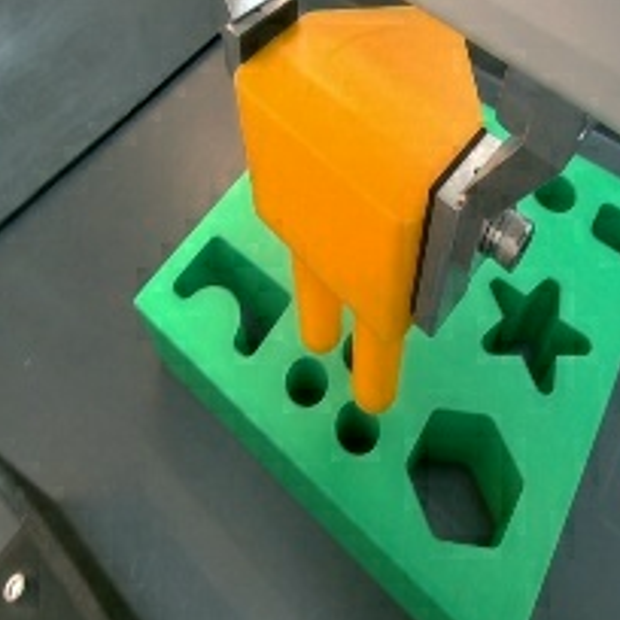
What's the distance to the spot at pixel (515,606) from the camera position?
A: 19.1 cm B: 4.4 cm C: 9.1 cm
A
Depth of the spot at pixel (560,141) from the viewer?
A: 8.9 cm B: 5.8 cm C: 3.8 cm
A
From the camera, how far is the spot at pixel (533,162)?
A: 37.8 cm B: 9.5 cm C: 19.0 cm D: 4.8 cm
B
